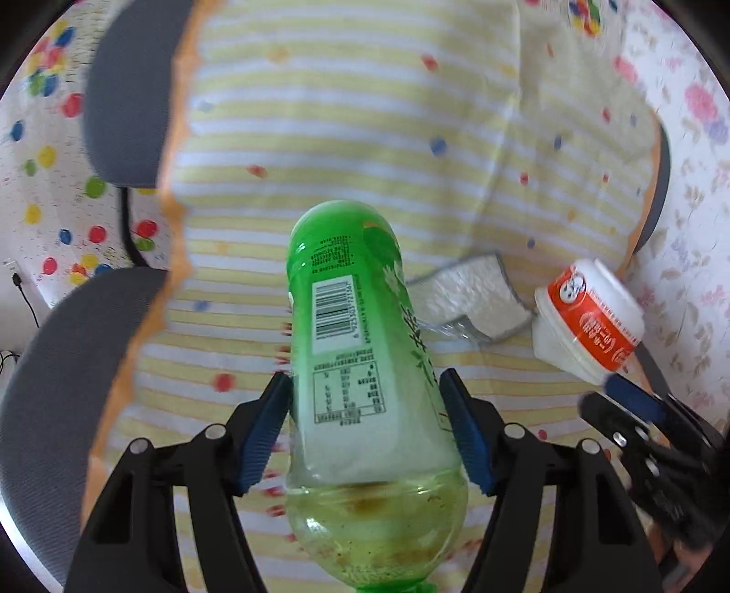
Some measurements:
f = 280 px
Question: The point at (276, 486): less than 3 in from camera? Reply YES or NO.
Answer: NO.

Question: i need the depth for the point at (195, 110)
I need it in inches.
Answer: 6.3 in.

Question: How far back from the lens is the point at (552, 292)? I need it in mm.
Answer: 239 mm.

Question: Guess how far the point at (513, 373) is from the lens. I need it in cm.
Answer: 21.3 cm.

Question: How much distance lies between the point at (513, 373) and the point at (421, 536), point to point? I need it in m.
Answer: 0.185 m.

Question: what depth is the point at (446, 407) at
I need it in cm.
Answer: 9.5 cm.

